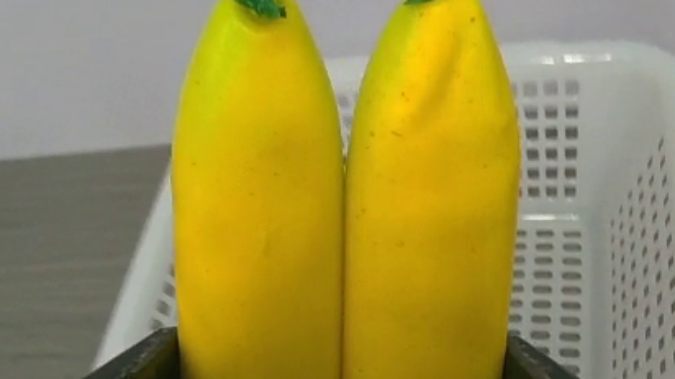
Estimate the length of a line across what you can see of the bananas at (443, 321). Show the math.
True size ≈ 3.1 cm
Edge pixels: (343, 318), (508, 324)
Apparent size = √((508 - 343)² + (324 - 318)²) = 165 px
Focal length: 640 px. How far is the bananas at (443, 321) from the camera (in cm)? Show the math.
Depth = focal length · true size / apparent size = 640 · 3.1 / 165 = 12.0 cm
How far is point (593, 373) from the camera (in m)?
0.33
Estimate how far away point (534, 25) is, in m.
0.37
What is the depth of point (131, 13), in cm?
40.1
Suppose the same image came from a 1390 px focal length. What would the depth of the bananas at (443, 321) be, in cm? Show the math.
Depth = focal length · true size / apparent size = 1390 · 3.1 / 165 = 26.1 cm
